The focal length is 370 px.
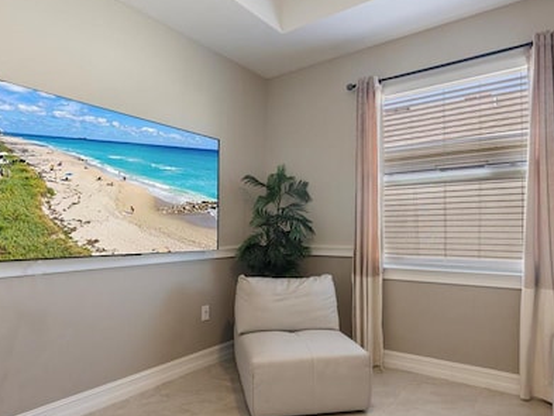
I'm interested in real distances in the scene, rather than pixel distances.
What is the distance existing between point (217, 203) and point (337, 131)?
1.24m

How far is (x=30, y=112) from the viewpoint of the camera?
6.09 ft

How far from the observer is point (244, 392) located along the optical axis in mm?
2273

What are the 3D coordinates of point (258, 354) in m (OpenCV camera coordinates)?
(-0.11, 0.85, 2.11)

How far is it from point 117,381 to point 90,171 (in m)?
1.35

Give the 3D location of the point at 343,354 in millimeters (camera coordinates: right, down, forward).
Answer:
(378, 854, 2129)

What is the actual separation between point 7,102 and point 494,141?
297 cm

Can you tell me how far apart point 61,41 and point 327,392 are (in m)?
2.54

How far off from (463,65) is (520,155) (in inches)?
30.0

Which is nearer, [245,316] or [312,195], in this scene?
[245,316]

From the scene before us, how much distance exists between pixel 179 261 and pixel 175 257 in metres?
0.06

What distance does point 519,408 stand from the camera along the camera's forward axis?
7.48 feet

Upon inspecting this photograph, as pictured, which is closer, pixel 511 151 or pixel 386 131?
pixel 511 151

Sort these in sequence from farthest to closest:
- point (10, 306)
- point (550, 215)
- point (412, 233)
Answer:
point (412, 233) > point (550, 215) > point (10, 306)

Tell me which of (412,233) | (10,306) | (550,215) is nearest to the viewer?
(10,306)

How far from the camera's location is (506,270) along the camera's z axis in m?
2.65

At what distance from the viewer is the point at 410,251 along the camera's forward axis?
9.85ft

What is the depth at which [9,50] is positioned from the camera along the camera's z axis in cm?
195

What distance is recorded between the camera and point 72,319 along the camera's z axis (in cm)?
212

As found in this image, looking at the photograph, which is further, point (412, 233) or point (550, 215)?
point (412, 233)

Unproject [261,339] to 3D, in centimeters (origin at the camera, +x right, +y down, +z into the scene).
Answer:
(-10, 85, 235)

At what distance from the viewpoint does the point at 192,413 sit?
7.00 ft

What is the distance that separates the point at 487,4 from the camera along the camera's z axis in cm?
269
